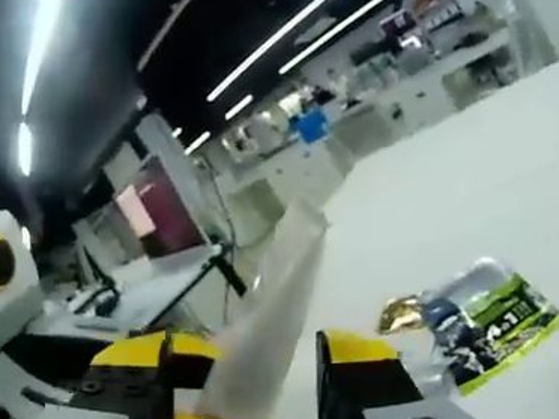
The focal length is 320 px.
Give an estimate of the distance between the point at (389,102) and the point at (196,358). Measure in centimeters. approx. 250.7 cm
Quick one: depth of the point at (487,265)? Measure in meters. approx. 0.323 m
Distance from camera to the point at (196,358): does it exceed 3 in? yes
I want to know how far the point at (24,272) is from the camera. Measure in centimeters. approx. 12.8 cm
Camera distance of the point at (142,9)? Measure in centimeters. approx. 242.0 cm
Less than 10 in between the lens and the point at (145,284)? no
